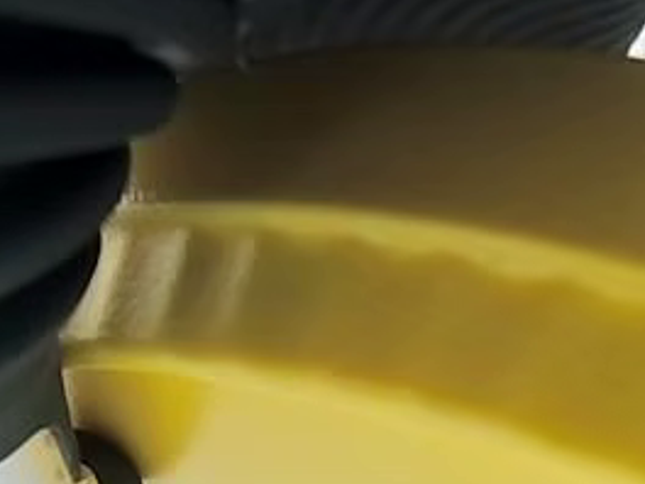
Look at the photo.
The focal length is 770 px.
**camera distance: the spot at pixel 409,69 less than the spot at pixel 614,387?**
no

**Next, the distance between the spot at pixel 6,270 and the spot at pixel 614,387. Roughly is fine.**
about 2 inches

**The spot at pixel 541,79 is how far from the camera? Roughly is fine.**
about 3 inches

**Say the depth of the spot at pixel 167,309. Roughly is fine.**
about 3 inches

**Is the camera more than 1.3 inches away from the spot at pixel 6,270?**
yes

